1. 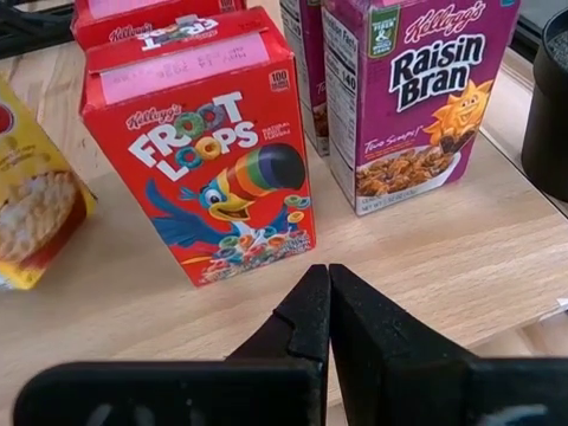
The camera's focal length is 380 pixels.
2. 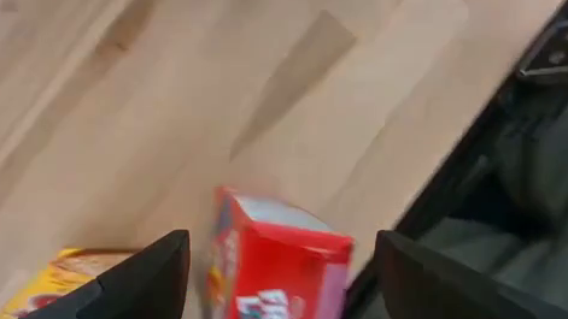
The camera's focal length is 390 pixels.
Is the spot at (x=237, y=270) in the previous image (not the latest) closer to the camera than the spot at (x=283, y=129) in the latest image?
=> yes
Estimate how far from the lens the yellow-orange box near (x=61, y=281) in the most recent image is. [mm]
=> 177
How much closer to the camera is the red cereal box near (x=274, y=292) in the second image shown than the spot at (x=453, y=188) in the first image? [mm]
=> 102
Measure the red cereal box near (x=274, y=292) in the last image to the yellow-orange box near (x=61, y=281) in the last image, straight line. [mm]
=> 112
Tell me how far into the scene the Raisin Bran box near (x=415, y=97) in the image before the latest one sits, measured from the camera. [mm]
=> 175
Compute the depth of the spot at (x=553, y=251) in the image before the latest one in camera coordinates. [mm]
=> 203
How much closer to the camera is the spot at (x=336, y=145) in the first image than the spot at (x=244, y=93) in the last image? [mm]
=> 36
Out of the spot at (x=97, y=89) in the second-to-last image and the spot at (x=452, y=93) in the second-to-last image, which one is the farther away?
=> spot at (x=452, y=93) in the second-to-last image
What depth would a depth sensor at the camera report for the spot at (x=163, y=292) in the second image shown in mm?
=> 78
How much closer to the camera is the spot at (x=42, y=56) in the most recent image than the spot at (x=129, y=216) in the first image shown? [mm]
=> 34
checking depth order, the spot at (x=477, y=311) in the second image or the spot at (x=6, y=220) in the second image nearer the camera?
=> spot at (x=477, y=311) in the second image
